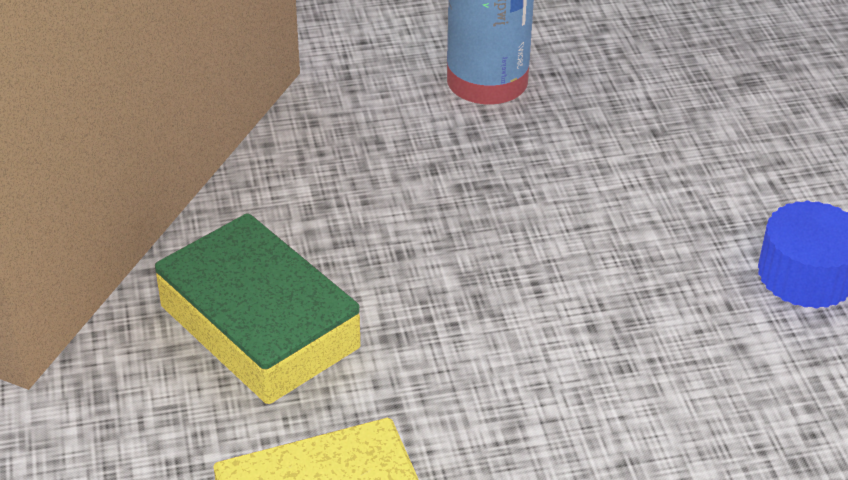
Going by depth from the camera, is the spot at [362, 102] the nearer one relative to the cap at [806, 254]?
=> no
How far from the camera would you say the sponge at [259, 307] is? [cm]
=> 77.5
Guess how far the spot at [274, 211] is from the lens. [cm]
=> 87.9
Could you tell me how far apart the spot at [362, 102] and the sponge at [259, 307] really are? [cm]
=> 22.2
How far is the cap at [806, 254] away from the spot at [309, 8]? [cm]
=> 39.6
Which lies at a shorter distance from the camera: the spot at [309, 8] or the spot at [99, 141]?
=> spot at [99, 141]
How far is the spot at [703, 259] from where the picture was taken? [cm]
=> 85.2
